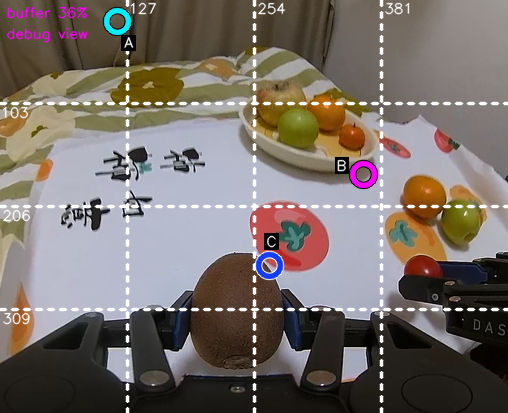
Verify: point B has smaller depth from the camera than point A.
Yes
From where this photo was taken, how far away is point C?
23.6 cm, roughly.
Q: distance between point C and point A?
Roughly 117.2 cm in a straight line.
